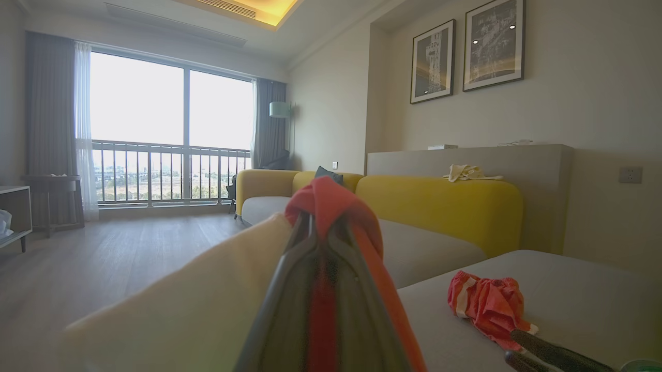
> How far away from the viewer does the surface at [74, 164] sit (centimetres)?
248 centimetres or so.
> Can you tell how far the surface at [485, 72] is from the camera (centimetres)?
182 centimetres or so.
> quick check: the surface at [472, 112] or the surface at [188, 107] closer to cam?
Looks like the surface at [472, 112].
> Are the camera and the surface at [399, 163] less than 400 centimetres apart? True or false?
True.
> How distant is the surface at [493, 131] from the surface at [209, 99] (centimetres)?
Close to 334 centimetres.
> Estimate the distance between the camera and the surface at [493, 131]. I need it in centimetres.
Approximately 178 centimetres.
> what is distance of the surface at [209, 99] to the camera
I need it in centimetres.
Close to 345 centimetres.
